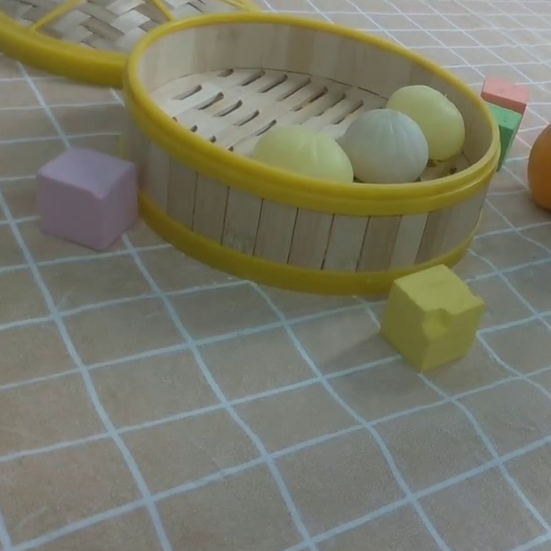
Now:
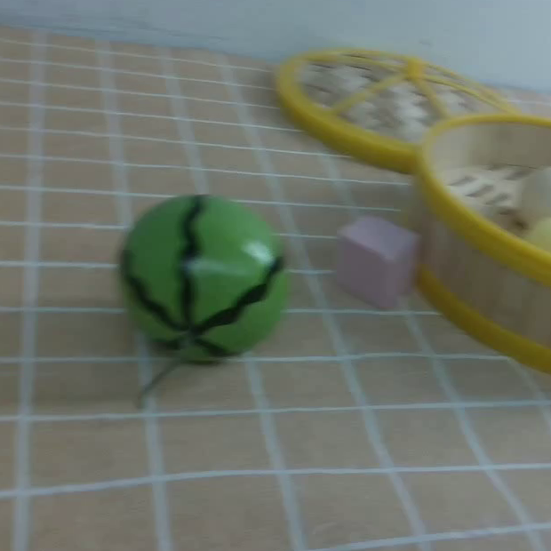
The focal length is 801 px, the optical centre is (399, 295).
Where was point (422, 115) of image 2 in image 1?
[143, 20]
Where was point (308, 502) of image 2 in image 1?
[17, 486]
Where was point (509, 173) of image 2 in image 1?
[244, 78]
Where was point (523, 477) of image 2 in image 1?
[264, 407]
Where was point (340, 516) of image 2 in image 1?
[56, 494]
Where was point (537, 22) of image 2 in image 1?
out of view
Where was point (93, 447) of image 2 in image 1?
out of view
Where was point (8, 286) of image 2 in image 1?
out of view
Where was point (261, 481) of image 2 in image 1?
out of view
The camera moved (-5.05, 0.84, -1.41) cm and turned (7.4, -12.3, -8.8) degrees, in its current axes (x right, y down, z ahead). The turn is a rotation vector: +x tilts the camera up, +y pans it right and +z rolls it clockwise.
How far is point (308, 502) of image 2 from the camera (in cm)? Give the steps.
Same point in image 1: (17, 486)
Lens distortion: small
Corrected for the turn = (17, 486) rotated by (-7.4, 12.3, 8.8) degrees = (171, 533)
Disparity in x = 171 - 308 = -137 px
Pixels from centre = 171 - 399 = -228 px
Depth = (focal length * move right - pixels from centre * move ahead) / disparity = (801 * (-5.05) - (-228) * (-1.41)) / (-137) = (-4045.05 - 321.48) / (-137) = -4366.53 / (-137) = 31.9 cm
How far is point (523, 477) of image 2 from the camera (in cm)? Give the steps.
Same point in image 1: (264, 407)
Lens distortion: small
Corrected for the turn = (264, 407) rotated by (-7.4, 12.3, 8.8) degrees = (412, 503)
Disparity in x = 412 - 523 = -111 px
Pixels from centre = 412 - 399 = 13 px
Depth = (focal length * move right - pixels from centre * move ahead) / disparity = (801 * (-5.05) - 13 * (-1.41)) / (-111) = (-4045.05 - (-18.33)) / (-111) = -4026.72 / (-111) = 36.3 cm
